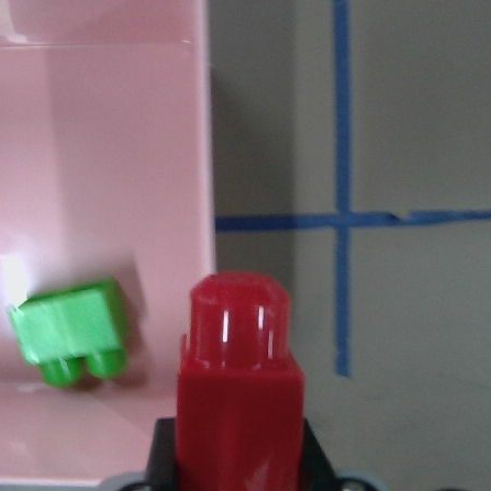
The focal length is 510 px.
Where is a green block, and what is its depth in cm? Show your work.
Pixel: (70, 330)
Endpoints: (21, 348), (128, 323)
Size in pixels = sqrt((128 - 21)**2 + (348 - 323)**2) = 110 px
Physical size ~ 6.9 cm
Distance from the camera = focal length * physical size / size in pixels = 510 * 6.9 / 110 = 32.0 cm
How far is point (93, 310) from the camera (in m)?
0.315
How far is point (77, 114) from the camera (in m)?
0.325
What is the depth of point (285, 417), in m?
0.127
